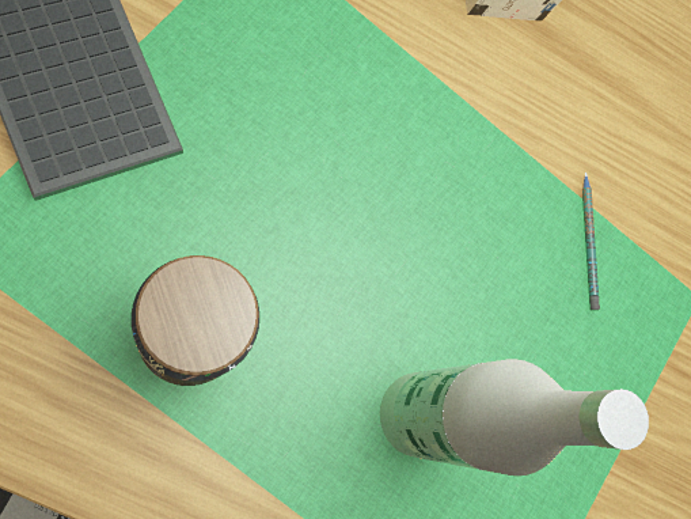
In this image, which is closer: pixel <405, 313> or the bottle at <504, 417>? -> bottle at <504, 417>
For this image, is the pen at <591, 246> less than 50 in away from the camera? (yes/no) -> yes
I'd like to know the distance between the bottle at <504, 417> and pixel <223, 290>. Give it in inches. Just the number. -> 8.0
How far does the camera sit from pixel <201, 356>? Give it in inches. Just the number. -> 18.5
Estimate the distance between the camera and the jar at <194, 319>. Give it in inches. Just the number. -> 18.6
